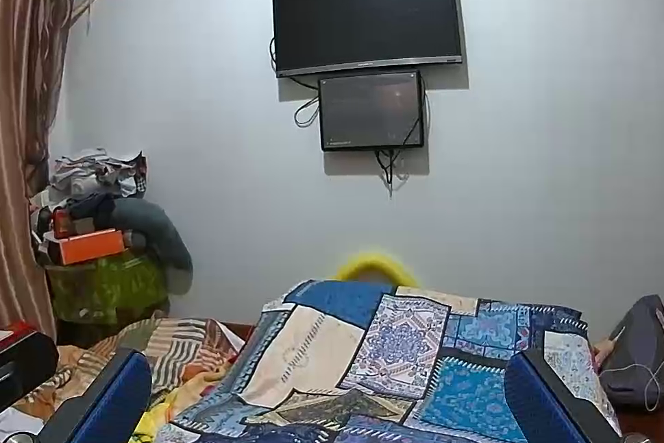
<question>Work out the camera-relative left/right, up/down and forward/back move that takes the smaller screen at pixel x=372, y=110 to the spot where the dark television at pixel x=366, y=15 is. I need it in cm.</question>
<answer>left by 1.6 cm, up by 37.3 cm, back by 6.5 cm</answer>
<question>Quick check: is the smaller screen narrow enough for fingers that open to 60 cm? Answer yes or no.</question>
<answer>yes</answer>
